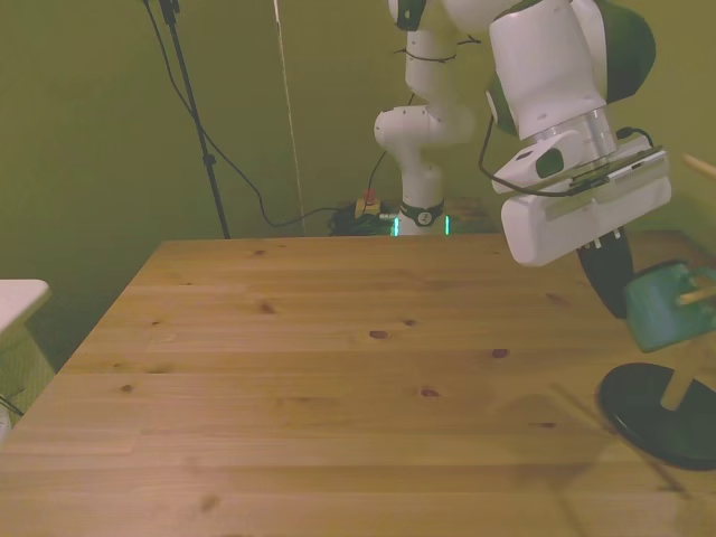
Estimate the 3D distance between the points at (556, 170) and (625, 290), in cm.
16.4
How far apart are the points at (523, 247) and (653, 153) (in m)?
0.187
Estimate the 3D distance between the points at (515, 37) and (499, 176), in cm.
13.2
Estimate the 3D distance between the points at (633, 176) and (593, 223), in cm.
7.6
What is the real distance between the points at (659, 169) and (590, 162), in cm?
10.3
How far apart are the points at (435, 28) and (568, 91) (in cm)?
48.4
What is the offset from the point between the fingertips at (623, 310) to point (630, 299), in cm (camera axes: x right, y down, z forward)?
0.1, -1.3, -1.1
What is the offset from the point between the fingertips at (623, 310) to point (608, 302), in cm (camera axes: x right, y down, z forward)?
-1.8, -0.9, -0.1
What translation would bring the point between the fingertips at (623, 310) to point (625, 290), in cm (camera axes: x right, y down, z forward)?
-0.4, -2.3, -1.0
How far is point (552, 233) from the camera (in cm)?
43.8
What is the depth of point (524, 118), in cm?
45.3
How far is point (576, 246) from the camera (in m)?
0.473
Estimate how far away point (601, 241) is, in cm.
46.3
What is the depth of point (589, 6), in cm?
52.2
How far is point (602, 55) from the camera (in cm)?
47.5
